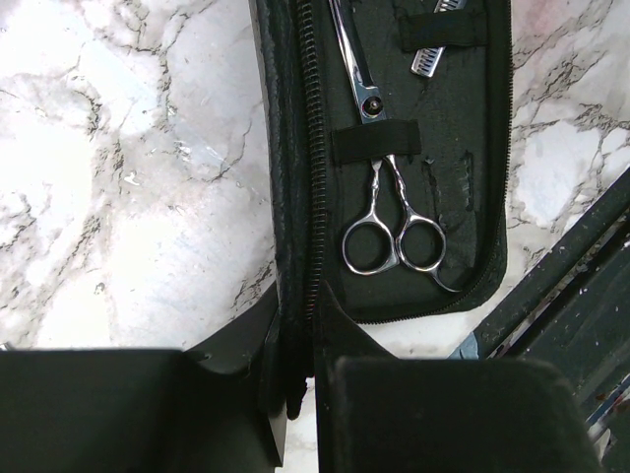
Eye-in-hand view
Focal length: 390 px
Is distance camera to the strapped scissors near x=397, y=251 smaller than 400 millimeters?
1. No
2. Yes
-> 2. Yes
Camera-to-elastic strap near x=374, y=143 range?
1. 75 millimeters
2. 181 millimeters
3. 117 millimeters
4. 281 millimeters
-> 2. 181 millimeters
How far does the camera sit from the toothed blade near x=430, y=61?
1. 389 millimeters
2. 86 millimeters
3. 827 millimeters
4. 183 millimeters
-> 4. 183 millimeters
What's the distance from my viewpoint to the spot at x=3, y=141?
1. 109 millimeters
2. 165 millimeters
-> 2. 165 millimeters
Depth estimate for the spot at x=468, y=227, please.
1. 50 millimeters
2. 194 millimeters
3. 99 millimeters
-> 2. 194 millimeters
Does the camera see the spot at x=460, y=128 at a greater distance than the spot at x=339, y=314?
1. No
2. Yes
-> 2. Yes
